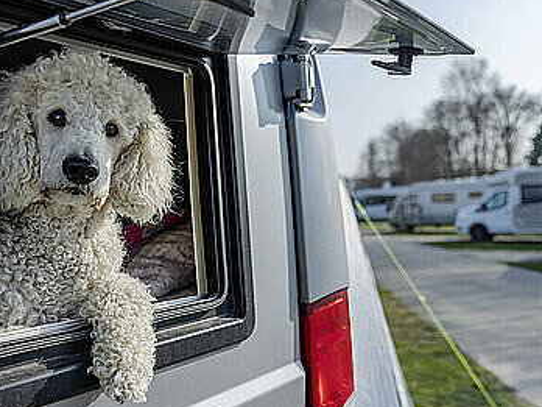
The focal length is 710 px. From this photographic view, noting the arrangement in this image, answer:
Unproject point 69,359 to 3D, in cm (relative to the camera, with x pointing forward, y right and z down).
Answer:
(136, -37, 29)

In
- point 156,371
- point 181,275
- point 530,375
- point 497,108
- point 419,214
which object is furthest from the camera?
point 497,108

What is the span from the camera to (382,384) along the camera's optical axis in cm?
366

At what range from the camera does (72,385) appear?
131cm

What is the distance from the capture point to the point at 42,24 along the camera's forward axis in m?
1.23

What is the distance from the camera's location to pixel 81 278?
155cm

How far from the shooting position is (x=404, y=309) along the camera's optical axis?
34.6ft

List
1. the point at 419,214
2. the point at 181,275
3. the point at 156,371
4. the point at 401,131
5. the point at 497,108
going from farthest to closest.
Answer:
the point at 401,131 → the point at 497,108 → the point at 419,214 → the point at 181,275 → the point at 156,371

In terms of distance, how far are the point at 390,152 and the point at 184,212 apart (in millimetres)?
57729

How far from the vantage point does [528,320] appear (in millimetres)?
9186

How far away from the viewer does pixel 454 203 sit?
112 feet

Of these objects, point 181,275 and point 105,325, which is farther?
point 181,275

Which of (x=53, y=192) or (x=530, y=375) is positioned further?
(x=530, y=375)

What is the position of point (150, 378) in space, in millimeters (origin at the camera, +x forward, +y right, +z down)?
(1410, -234, 339)

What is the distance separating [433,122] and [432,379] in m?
47.2

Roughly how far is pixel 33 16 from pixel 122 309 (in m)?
0.59

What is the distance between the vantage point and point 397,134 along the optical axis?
57862 millimetres

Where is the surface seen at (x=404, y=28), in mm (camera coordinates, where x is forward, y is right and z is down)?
(1659, 318, -416)

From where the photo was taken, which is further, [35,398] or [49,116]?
[49,116]

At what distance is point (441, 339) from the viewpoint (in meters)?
8.07

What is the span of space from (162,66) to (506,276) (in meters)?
13.6

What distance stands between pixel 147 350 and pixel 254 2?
0.70 meters

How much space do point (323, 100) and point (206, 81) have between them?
655 millimetres
